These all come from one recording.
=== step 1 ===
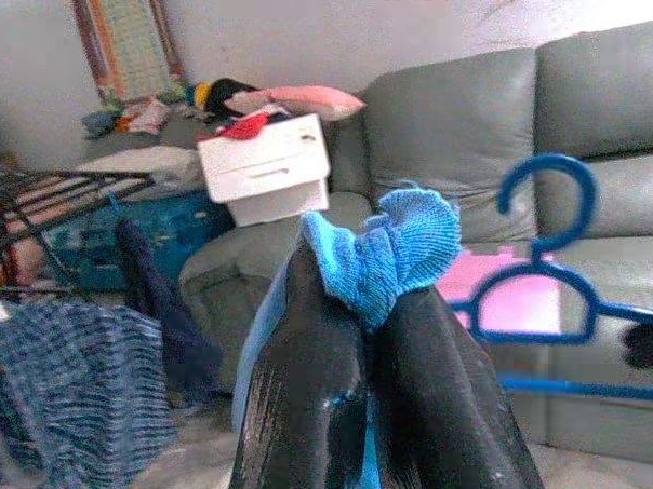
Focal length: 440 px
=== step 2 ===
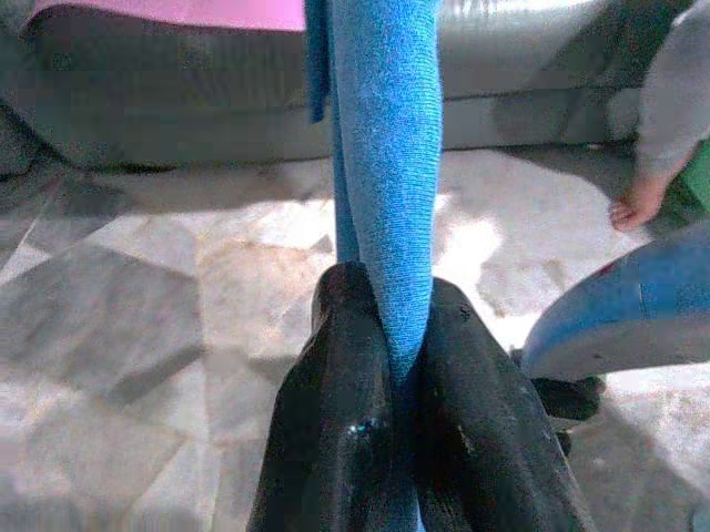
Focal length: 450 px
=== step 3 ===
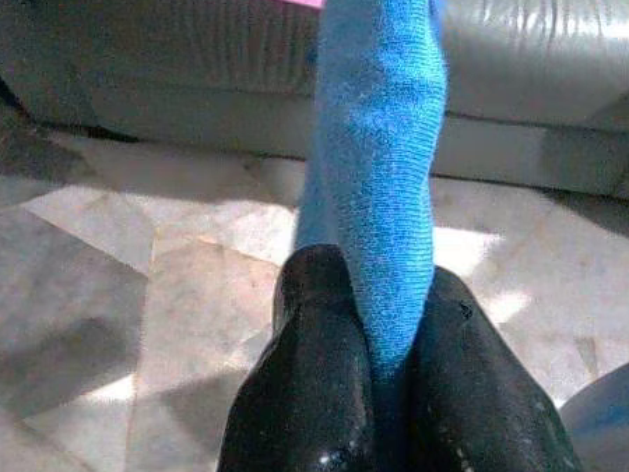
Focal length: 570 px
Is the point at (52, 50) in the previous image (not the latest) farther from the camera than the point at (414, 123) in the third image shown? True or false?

true

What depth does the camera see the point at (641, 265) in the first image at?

101.2 centimetres

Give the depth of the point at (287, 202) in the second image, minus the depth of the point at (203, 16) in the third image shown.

19.8 centimetres

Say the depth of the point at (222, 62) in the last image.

97.4 centimetres

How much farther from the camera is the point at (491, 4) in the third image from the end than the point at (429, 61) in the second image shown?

125.9 centimetres

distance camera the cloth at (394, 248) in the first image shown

7.3 centimetres

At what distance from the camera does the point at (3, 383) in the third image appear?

87.5 centimetres

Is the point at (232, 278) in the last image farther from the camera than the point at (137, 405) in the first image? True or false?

true

